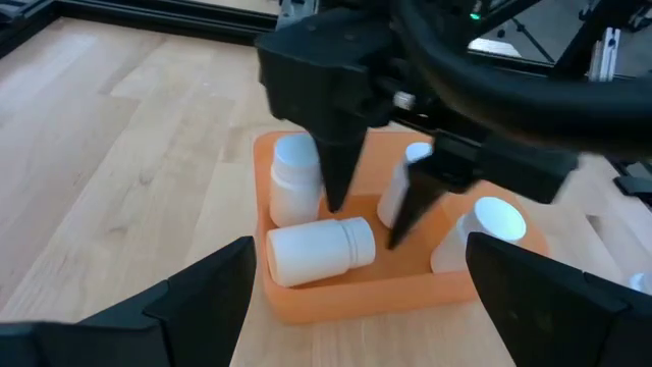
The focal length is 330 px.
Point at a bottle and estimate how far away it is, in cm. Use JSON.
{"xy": [318, 249], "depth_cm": 21.7}
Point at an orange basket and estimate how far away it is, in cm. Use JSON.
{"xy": [392, 285], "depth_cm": 20.8}
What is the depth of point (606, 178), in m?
0.39
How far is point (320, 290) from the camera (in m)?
0.20
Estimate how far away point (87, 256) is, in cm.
22.6
